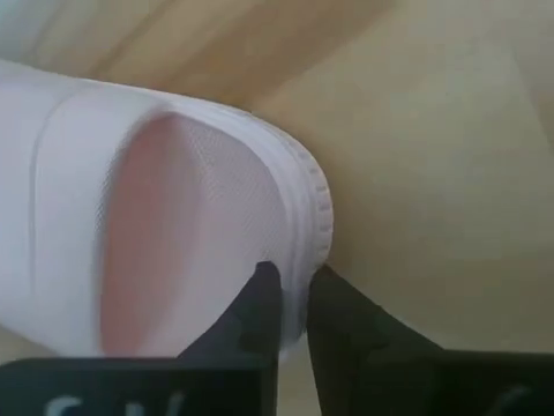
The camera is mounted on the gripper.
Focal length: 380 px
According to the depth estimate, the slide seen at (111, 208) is 10.3 centimeters from the camera.
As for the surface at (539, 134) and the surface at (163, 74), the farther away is the surface at (163, 74).
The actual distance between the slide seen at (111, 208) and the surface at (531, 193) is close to 10.6 centimeters.
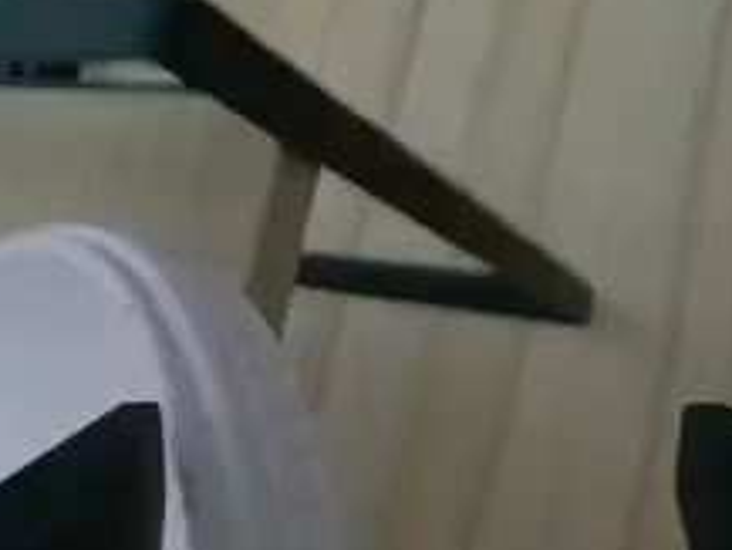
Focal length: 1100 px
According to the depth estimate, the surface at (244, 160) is 16.1 centimeters from the camera.
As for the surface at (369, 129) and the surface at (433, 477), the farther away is the surface at (433, 477).
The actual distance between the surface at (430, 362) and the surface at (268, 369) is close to 17.5 centimeters.
